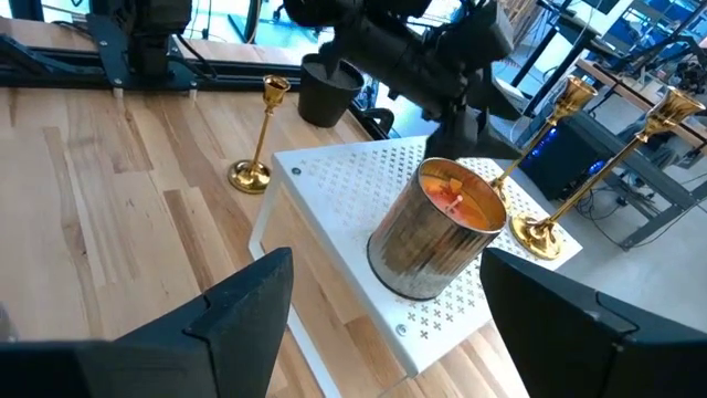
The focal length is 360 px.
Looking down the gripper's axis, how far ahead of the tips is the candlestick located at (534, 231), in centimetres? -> 28 cm more.
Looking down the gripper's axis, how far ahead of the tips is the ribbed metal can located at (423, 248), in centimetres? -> 13 cm more.
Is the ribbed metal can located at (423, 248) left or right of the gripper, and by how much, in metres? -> Probably 0.03 m right.
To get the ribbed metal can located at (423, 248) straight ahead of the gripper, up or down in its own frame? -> Shift down.
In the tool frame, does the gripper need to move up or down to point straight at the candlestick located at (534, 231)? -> Move down.
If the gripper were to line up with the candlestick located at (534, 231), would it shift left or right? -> Pretty sure it's right.
